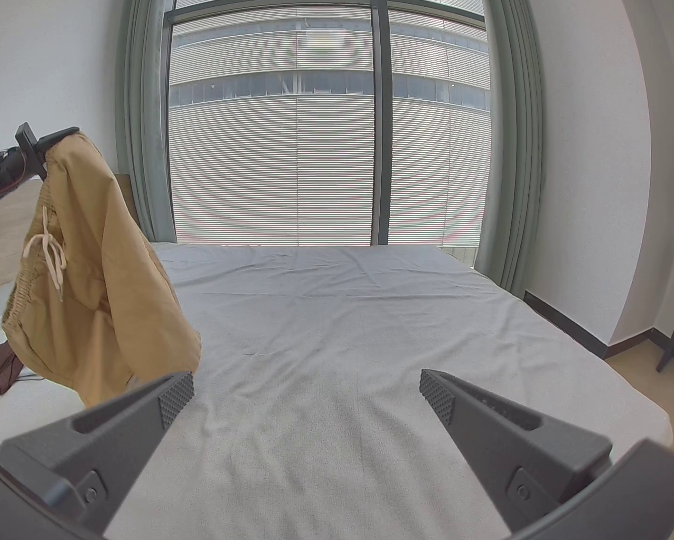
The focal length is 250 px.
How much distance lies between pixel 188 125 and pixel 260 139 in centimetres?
52.0

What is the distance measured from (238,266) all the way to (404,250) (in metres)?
0.90

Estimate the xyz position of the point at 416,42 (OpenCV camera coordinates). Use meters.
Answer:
(0.560, -1.421, 1.169)

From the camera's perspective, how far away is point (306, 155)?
1430 mm

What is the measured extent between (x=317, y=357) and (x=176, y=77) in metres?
1.91

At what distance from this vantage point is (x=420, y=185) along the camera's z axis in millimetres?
1462

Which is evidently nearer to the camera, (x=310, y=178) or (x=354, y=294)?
(x=354, y=294)

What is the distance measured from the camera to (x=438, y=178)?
57.38 inches

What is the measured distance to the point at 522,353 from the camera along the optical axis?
0.53 meters

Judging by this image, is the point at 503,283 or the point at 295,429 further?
the point at 503,283

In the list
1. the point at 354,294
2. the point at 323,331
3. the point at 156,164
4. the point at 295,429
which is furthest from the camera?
the point at 156,164

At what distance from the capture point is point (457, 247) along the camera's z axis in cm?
160.6

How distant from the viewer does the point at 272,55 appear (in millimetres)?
1187

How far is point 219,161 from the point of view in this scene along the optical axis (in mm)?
1370

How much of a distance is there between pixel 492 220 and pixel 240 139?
1.68 meters

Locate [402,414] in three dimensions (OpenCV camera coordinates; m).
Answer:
(0.118, 0.251, 0.397)

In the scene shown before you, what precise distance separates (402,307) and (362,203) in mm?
967

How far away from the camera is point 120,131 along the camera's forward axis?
1064 mm

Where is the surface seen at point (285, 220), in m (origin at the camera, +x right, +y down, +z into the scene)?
(-0.331, -0.320, 1.543)

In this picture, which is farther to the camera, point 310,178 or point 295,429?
point 310,178

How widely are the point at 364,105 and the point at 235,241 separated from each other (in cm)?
122.6

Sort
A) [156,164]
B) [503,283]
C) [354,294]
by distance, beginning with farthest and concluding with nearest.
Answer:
[503,283]
[156,164]
[354,294]

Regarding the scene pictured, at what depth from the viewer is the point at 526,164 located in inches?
50.37
